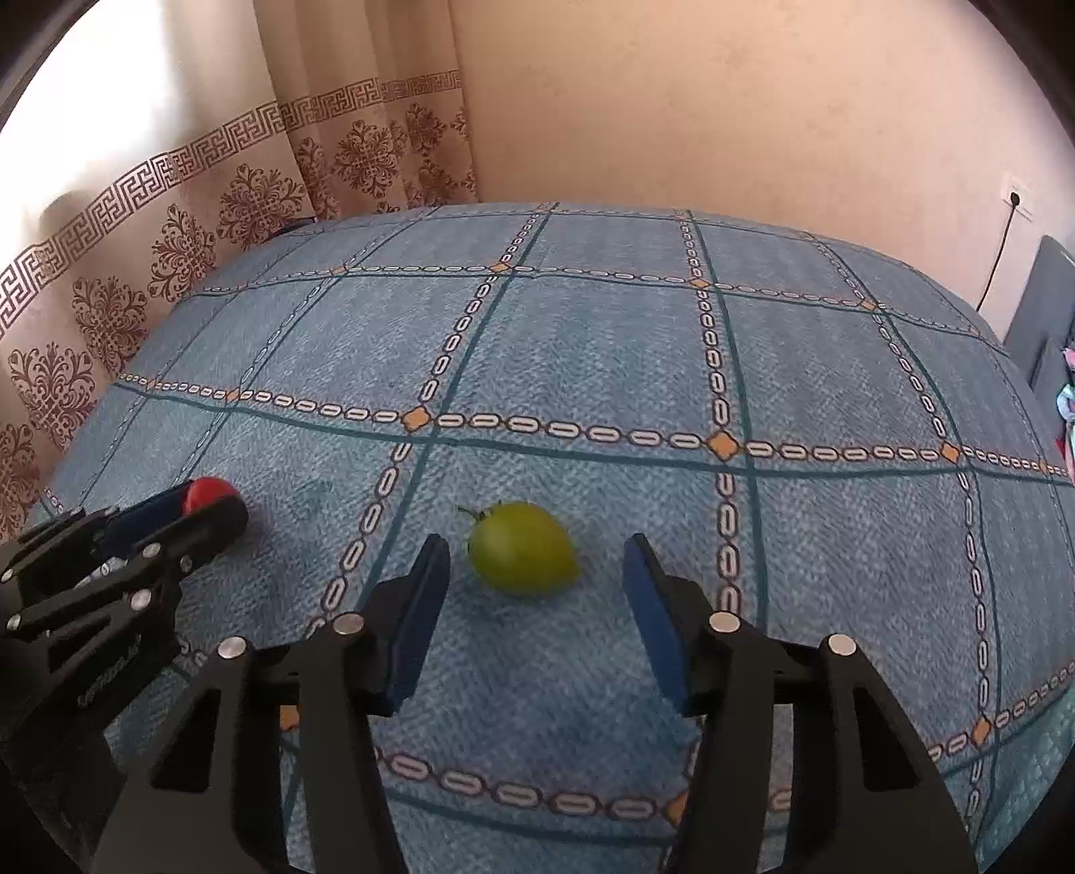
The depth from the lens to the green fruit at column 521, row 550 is 11 centimetres.
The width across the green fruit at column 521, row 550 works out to 3 centimetres.
